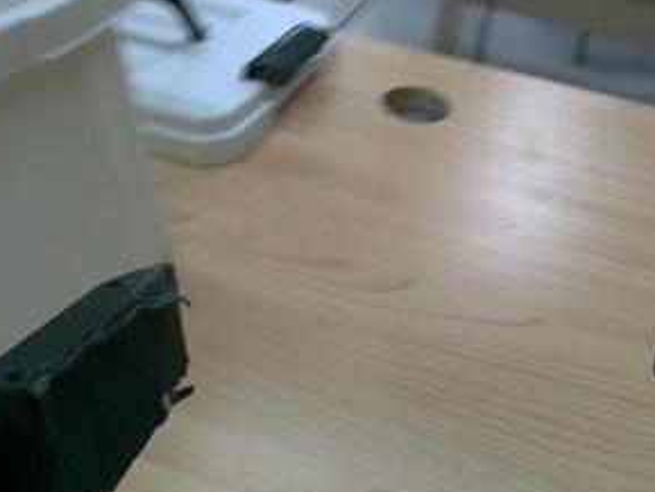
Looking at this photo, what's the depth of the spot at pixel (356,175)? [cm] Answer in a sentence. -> That's 28.1 centimeters.
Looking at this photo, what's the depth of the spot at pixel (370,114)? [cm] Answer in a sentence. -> That's 32.6 centimeters.
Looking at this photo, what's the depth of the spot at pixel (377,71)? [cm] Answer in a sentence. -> That's 36.5 centimeters.
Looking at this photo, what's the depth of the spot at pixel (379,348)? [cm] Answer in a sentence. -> That's 20.7 centimeters.
